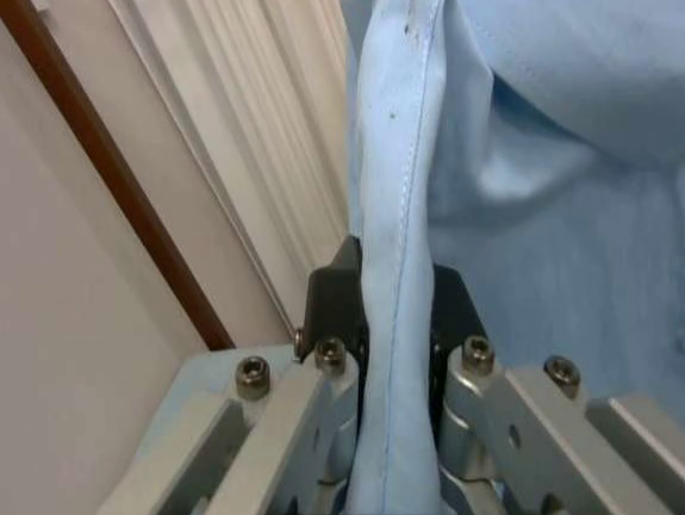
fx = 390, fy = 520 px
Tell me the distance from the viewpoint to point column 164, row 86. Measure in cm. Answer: 104.1 centimetres
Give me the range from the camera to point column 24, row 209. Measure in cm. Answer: 61.3 centimetres
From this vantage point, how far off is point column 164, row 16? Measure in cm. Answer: 98.5 centimetres
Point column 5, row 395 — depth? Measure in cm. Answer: 51.3 centimetres
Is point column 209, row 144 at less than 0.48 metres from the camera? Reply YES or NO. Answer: NO
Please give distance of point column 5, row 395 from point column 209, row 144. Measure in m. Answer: 0.700 metres
